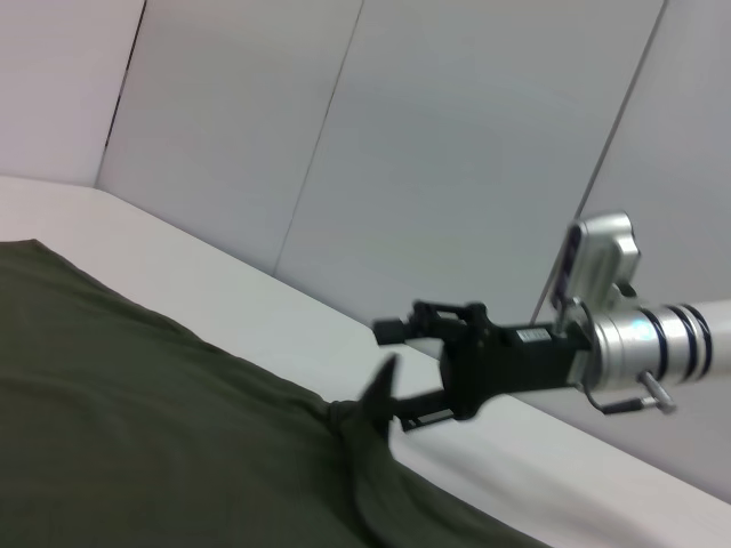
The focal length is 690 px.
[INFO] camera distance difference the surface at (x=338, y=204) vs the surface at (x=386, y=354): 13.4 centimeters
[INFO] the surface at (x=685, y=190) or the surface at (x=93, y=530) farther away: the surface at (x=685, y=190)
[INFO] the surface at (x=252, y=289) distance from viewpoint: 93.2 centimeters
[INFO] estimated depth of the surface at (x=248, y=225): 105.9 centimeters
[INFO] the surface at (x=252, y=289) to the surface at (x=386, y=354) dist: 20.8 centimeters
[INFO] the surface at (x=300, y=99) camera depth: 100.8 centimeters
[INFO] point-to-point distance the surface at (x=338, y=204)–the surface at (x=300, y=99): 16.5 centimeters
